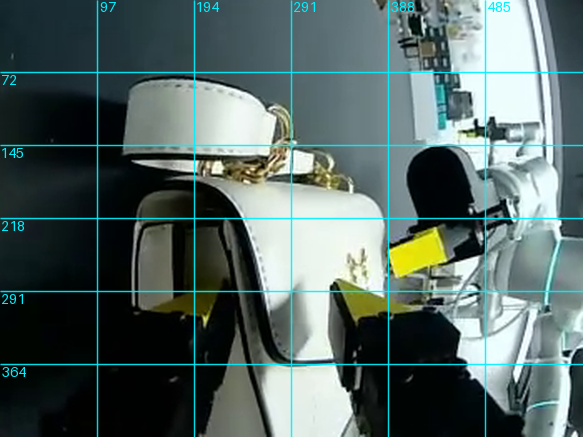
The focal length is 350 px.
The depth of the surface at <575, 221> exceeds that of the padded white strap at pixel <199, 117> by 3.94 m.
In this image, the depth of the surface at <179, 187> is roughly 0.11 m.
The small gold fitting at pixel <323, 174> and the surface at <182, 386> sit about 0.21 m from each other.
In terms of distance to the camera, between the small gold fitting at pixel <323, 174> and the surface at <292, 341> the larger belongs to the small gold fitting at pixel <323, 174>.
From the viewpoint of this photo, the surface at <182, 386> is 0.07 m away.
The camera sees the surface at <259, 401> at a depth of 0.10 m.
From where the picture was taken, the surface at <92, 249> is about 0.10 m away.
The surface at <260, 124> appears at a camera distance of 0.10 m.
